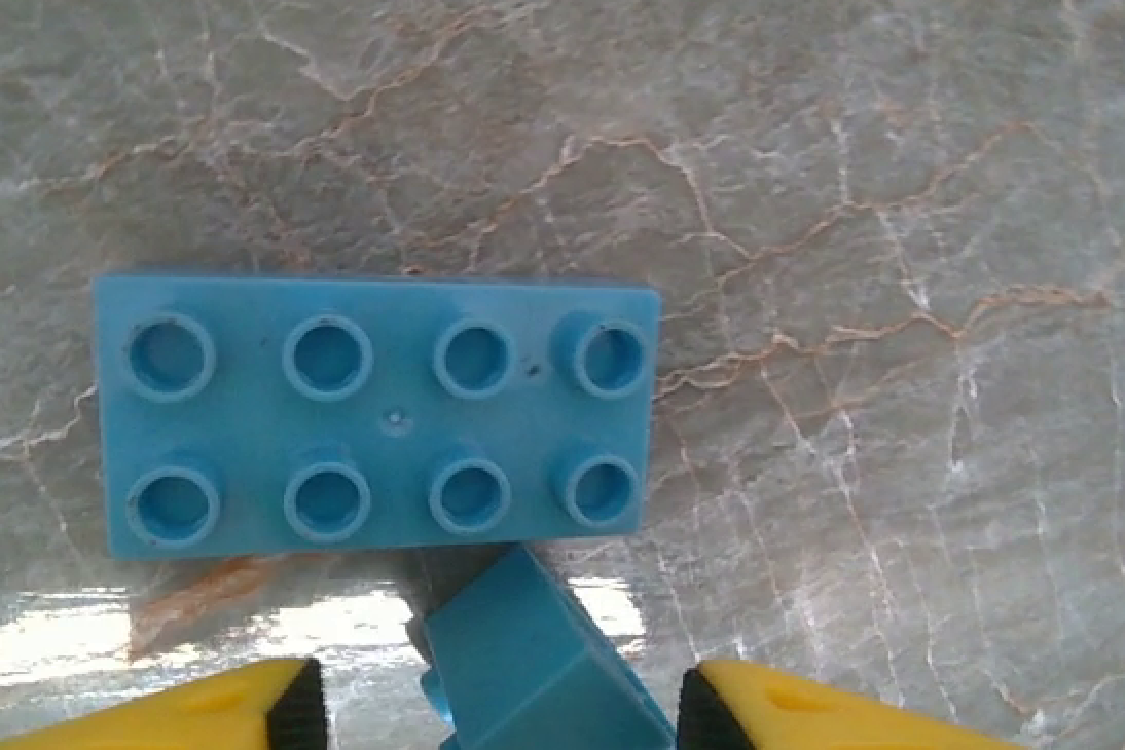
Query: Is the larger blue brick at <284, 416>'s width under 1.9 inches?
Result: Yes
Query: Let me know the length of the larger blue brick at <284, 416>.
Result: 2.5 inches
